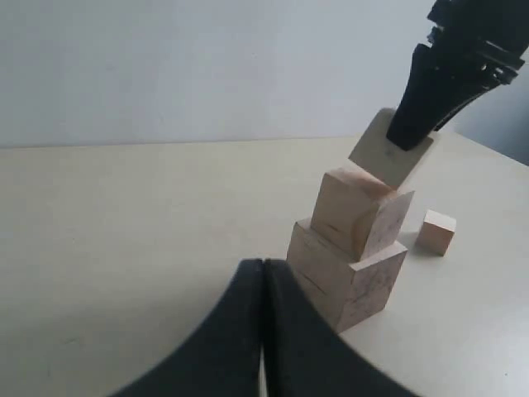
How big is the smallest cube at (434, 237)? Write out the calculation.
True span ≈ 5.1 cm
Opposite edges: (429, 250), (443, 214)
Apparent span = √((443 − 429)² + (250 − 214)²) = 39 px
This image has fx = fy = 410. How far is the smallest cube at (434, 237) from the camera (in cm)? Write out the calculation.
Distance from the camera = focal length × true span / apparent span = 410 × 5.1 / 39 = 53.6 cm
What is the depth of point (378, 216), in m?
0.347
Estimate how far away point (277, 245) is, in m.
0.500
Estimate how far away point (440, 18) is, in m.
0.273
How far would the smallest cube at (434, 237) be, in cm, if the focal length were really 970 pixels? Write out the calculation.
Distance from the camera = focal length × true span / apparent span = 970 × 5.1 / 39 = 126.8 cm
